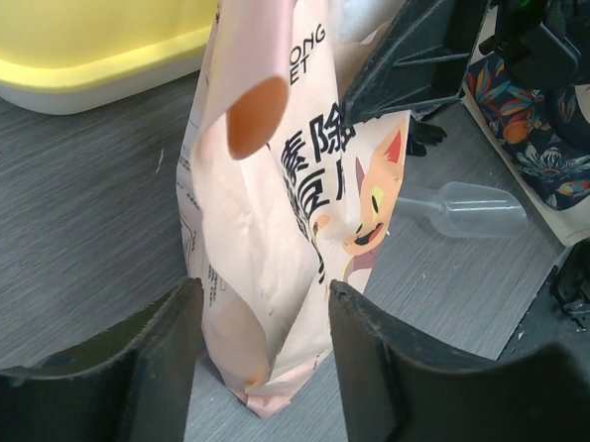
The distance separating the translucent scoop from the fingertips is 338 mm.
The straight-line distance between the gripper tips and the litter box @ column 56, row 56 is 192 mm.
